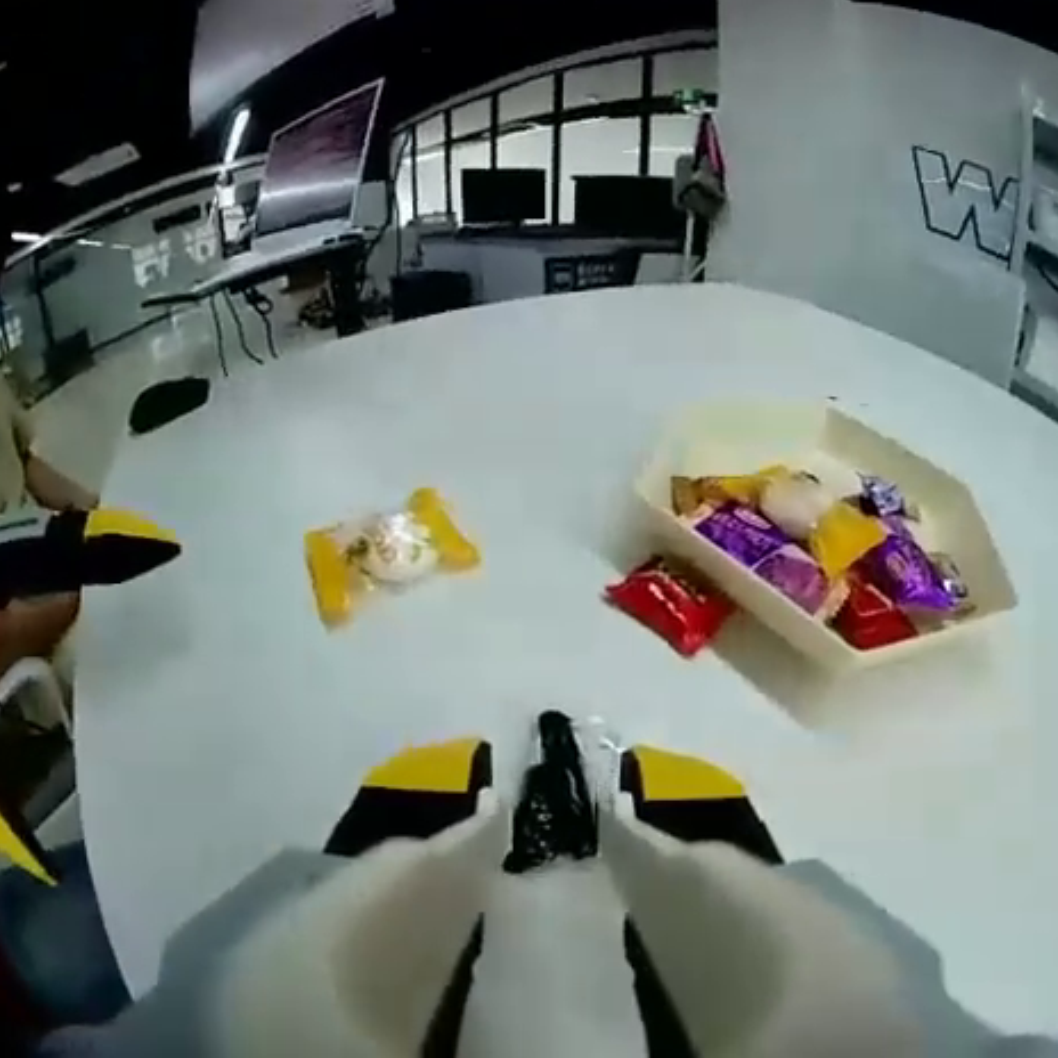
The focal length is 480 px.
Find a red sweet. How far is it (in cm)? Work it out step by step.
Pixel: (666, 596)
Edge pixels: (631, 571), (716, 633)
Size in pixels = √((716 − 631)² + (633 − 571)²) = 105 px
Physical size ≈ 4.3 cm
Depth = focal length × physical size ÷ size in pixels = 480 × 4.3 ÷ 105 = 19.7 cm
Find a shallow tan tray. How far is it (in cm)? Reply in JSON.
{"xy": [707, 441], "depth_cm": 27.1}
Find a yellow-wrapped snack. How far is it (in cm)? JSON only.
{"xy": [381, 550], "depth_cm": 19.6}
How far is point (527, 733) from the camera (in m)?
0.15
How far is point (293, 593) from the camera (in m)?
0.20
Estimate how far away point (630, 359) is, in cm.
44.6
